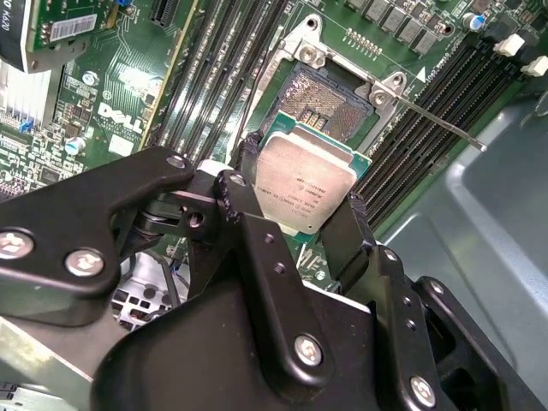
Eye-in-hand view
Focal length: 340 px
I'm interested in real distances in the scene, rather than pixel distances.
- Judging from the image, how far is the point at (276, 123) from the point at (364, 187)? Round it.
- It comes to 10 centimeters.
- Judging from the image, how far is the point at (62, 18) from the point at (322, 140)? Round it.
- It comes to 11 centimeters.
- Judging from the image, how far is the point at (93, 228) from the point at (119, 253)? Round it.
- It comes to 3 centimeters.
